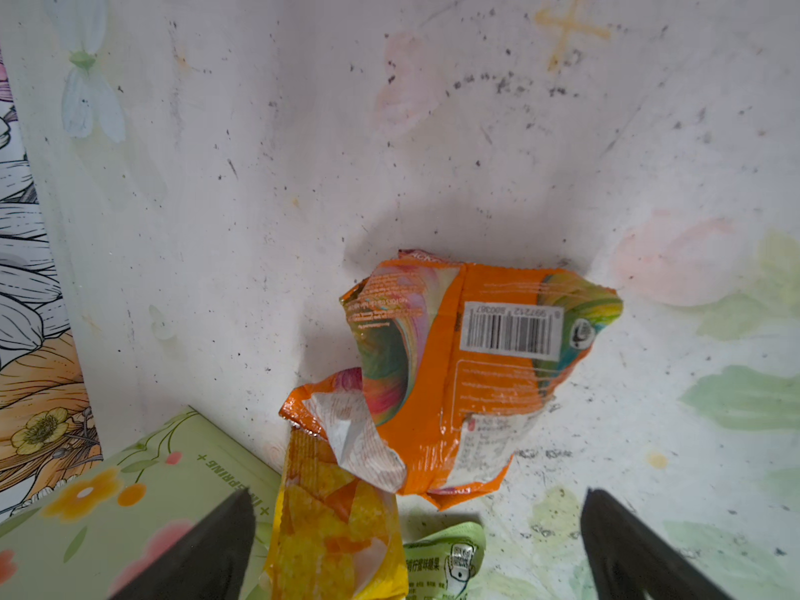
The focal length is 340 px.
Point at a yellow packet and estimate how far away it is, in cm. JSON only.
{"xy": [331, 524], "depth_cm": 17.2}
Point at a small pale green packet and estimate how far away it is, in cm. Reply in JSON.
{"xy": [446, 561], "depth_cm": 21.5}
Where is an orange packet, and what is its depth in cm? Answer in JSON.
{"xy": [466, 374], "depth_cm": 12.4}
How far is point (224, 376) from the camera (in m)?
0.290
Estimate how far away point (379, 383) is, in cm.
13.9
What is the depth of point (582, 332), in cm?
12.2
